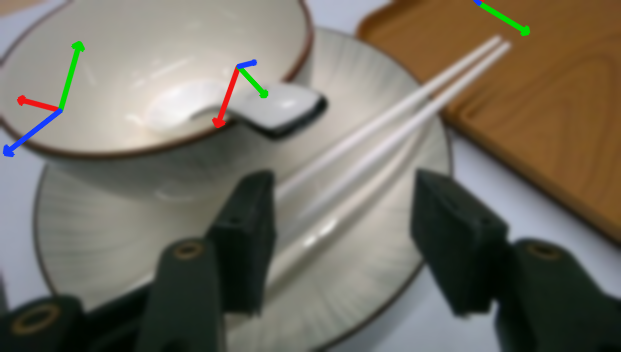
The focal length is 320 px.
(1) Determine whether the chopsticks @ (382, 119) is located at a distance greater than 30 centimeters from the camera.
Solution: No.
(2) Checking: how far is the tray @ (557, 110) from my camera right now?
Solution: 17.9 centimeters.
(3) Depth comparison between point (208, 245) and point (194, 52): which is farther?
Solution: Point (194, 52).
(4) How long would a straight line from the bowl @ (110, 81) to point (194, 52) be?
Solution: 4.3 centimeters.
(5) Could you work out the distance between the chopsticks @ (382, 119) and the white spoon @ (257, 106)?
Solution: 9.9 centimeters.
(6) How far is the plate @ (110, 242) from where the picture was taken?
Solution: 14.2 centimeters.
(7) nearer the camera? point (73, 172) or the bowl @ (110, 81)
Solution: Point (73, 172).
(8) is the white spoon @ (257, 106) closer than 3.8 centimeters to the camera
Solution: No.
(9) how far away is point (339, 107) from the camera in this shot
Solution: 18.2 centimeters.
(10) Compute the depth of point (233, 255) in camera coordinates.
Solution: 7.0 centimeters.
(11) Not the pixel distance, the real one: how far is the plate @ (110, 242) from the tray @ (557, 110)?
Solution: 24.3 centimeters.
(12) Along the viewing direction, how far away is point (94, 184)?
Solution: 10.5 centimeters.
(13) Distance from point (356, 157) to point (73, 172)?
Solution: 11.8 centimeters.
